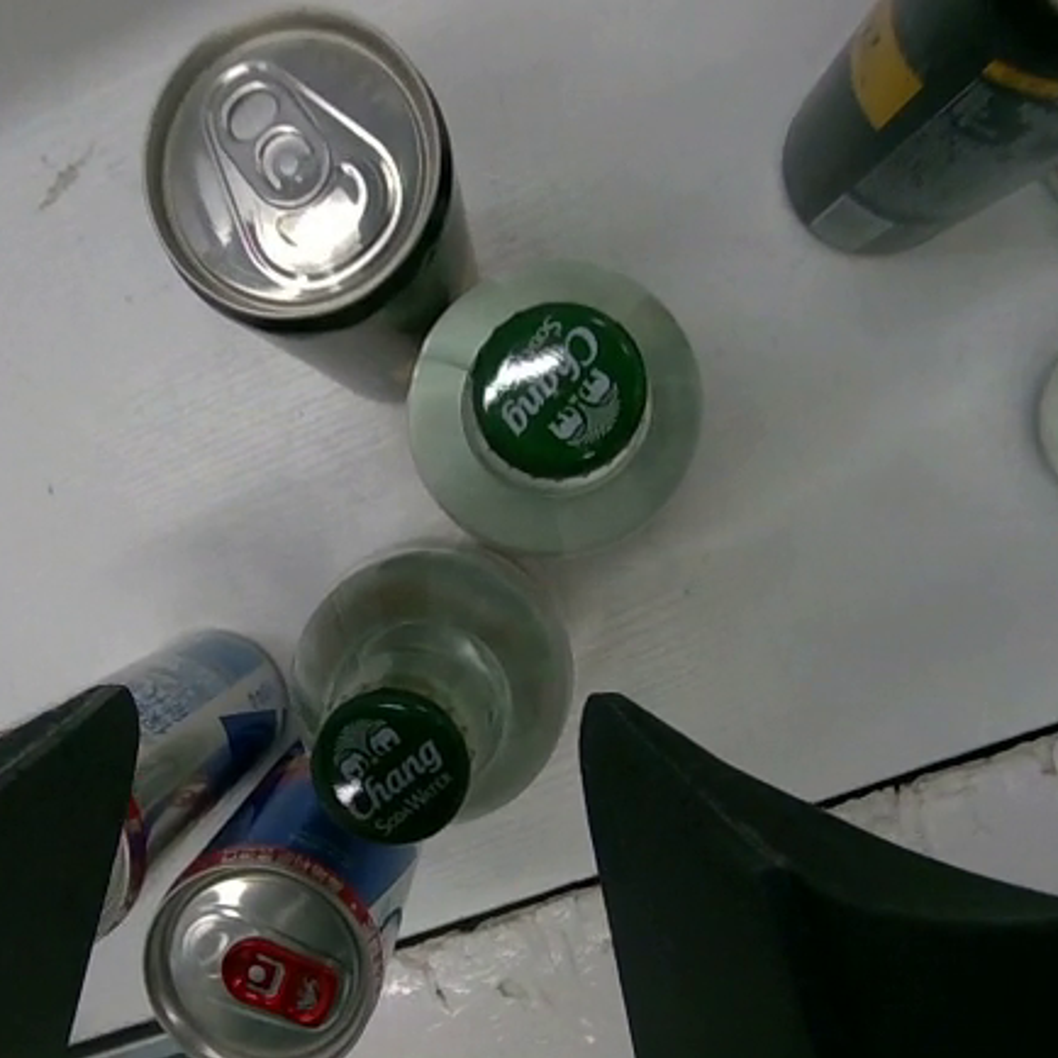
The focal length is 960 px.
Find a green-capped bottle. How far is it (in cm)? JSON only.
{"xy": [557, 379], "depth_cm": 14.2}
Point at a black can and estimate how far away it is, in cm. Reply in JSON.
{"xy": [951, 98], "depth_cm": 18.2}
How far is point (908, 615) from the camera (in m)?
0.298
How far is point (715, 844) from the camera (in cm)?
8.8
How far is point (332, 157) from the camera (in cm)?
16.5
